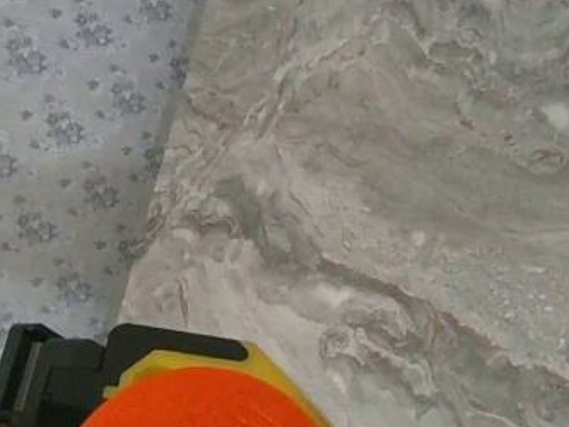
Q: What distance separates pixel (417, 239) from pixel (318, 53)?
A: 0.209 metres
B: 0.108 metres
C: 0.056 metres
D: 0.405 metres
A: A
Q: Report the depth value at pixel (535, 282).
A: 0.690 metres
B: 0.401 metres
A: B
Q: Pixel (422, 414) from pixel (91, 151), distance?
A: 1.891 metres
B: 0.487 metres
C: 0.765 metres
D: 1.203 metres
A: B
